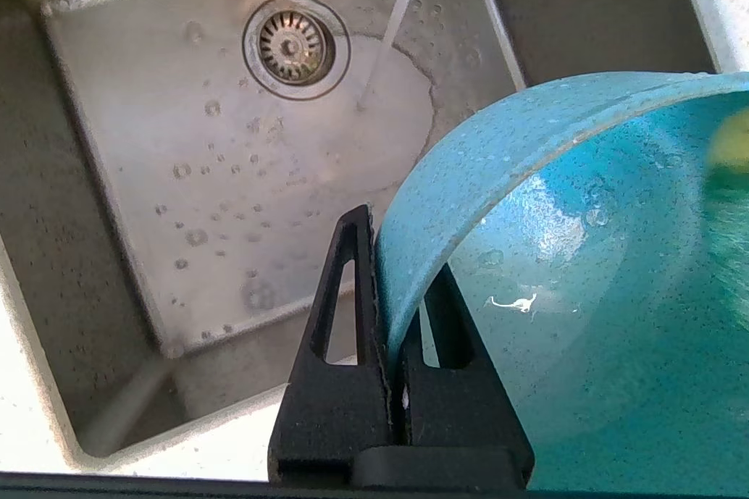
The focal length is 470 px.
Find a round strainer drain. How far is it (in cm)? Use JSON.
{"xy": [295, 38], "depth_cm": 53.4}
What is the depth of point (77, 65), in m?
0.490
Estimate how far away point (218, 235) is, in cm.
49.9
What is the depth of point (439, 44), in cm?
55.4
